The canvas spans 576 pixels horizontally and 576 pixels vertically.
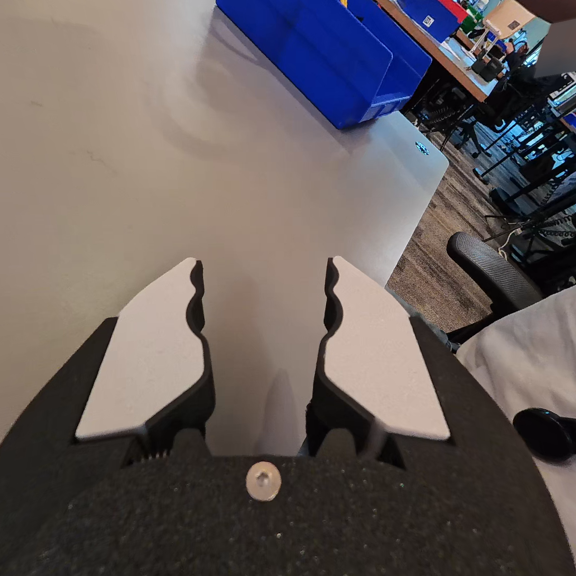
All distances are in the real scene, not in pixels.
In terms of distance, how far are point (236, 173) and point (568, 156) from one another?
6.089m

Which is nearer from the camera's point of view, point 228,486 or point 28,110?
point 228,486

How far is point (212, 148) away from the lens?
0.252 metres

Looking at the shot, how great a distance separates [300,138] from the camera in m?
0.342

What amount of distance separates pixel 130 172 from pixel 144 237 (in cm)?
5.6

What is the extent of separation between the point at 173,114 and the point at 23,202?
15.2cm

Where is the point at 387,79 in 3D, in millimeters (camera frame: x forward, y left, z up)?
(503, -169, 360)

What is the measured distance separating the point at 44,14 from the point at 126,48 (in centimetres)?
6.1

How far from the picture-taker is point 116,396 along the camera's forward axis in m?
0.065

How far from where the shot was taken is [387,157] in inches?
17.98

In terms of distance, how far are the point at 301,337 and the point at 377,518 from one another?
0.158m

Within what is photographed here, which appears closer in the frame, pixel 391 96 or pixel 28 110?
pixel 28 110

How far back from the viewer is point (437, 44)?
1.361 m

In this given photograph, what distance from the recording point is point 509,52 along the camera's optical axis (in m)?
2.448

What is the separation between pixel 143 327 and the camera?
0.083m

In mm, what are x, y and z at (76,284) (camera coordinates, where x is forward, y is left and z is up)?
(144, 111, 2)

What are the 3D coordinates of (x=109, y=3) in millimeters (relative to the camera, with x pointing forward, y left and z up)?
(276, 184, 292)

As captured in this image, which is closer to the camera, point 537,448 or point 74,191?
point 74,191

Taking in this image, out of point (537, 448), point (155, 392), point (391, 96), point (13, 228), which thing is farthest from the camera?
point (391, 96)

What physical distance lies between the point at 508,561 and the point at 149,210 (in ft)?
0.692

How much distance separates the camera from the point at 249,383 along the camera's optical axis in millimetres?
170

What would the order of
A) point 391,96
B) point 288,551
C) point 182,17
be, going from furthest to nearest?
1. point 391,96
2. point 182,17
3. point 288,551

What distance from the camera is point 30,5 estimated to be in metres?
0.218
